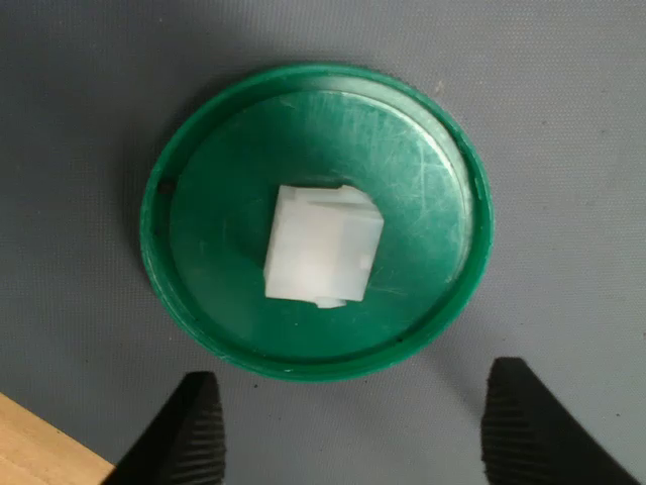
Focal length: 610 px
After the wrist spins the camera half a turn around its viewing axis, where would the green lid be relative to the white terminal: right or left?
Right
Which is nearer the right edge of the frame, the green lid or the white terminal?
The white terminal
